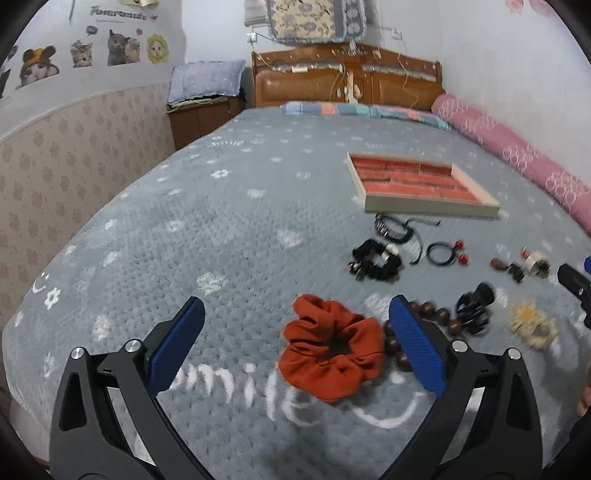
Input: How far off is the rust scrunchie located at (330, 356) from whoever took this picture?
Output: Maybe 165 mm.
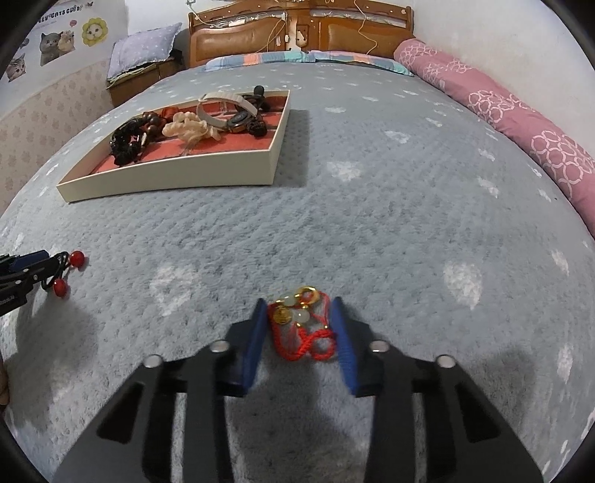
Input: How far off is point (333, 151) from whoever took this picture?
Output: Maybe 237 mm.
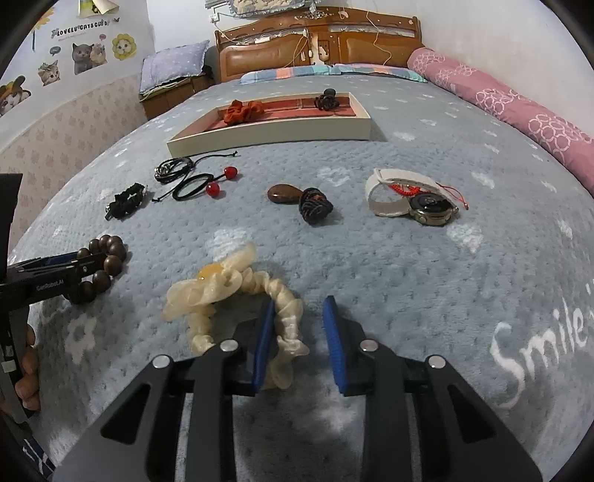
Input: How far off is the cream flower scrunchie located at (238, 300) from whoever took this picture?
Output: Maybe 131 mm.
